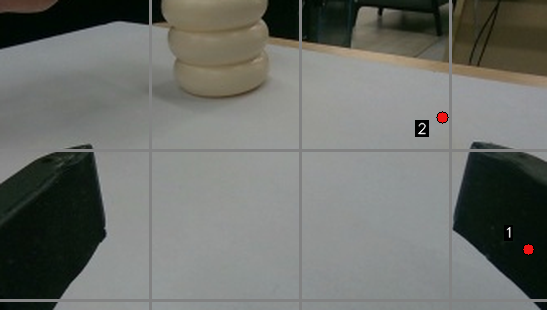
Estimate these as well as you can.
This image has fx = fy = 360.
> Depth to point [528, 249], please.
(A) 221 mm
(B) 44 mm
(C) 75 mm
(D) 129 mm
C
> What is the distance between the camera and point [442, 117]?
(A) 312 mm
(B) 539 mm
A
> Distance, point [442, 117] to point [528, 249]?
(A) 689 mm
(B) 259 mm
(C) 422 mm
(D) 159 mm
B
